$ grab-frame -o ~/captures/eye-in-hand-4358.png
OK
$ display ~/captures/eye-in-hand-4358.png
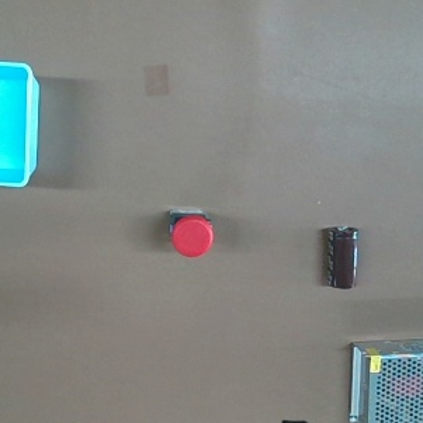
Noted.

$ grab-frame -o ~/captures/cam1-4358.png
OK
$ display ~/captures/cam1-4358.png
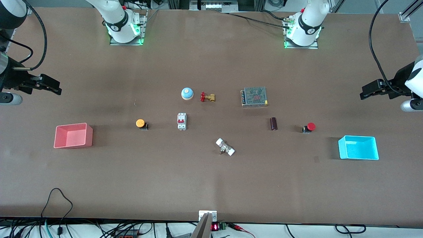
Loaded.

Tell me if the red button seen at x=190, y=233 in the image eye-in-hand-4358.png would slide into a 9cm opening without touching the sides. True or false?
true
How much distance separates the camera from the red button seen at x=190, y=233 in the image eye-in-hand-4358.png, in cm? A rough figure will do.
~50cm
